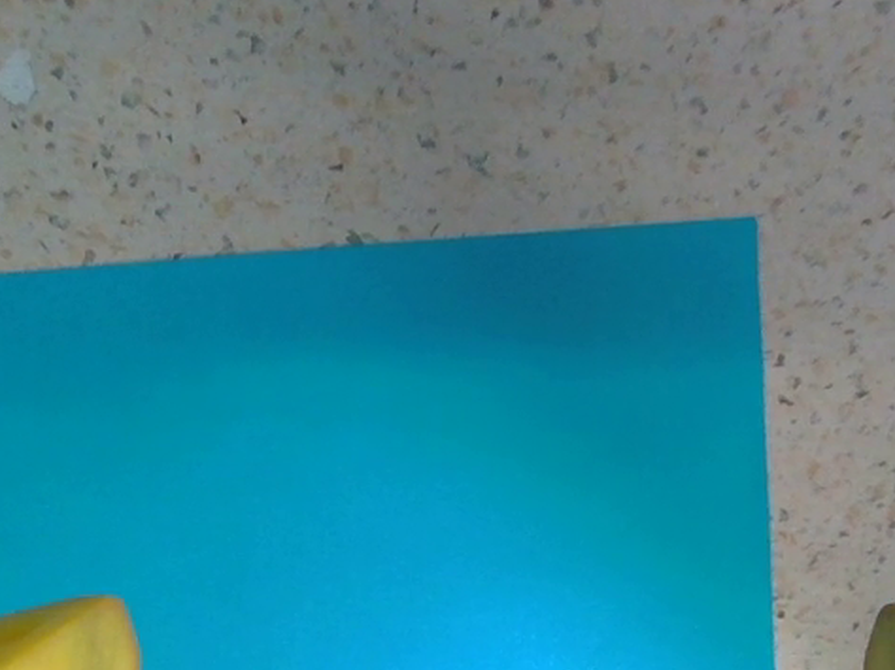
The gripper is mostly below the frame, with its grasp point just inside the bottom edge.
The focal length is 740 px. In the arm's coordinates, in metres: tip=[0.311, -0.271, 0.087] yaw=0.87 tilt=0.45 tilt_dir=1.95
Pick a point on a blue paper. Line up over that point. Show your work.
Blue paper: pixel (418, 502)
Going straight down, the gripper lands at: (425, 496)
Gap right in the image ≈ -0.002 m
Gap up in the image ≈ -0.002 m
Image right, in the arm's axes = (cos(yaw), sin(yaw)) = (cos(0.87), sin(0.87)) = (0.645, 0.764)
Image up, in the arm's axes = (-sin(yaw), cos(yaw)) = (-0.764, 0.645)
Move = gap right * image right + gap up * image up = -0.002 * (0.645, 0.764) + (-0.002) * (-0.764, 0.645) = (0.000, -0.003) m
Target = tip + move = (0.311, -0.271) + (0.000, -0.003) = (0.311, -0.274) m
Length of the move = sqrt(0.000^2 + (-0.003)^2) = 0.003 m
Lined up to begin with (within 0.02 m)? 0.003 < 0.02, so yes
